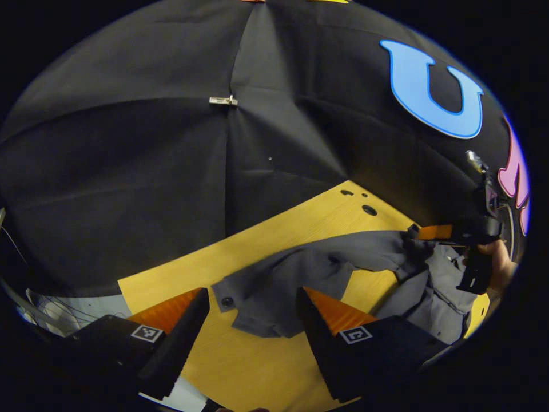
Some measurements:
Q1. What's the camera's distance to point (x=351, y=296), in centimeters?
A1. 25.0

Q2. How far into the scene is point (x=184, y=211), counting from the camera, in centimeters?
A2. 65.5

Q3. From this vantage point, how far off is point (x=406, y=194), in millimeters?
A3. 512

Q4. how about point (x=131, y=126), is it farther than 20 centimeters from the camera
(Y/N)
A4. Y.

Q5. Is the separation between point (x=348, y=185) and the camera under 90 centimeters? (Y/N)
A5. Y.

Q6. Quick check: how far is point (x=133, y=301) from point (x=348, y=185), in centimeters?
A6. 71.8

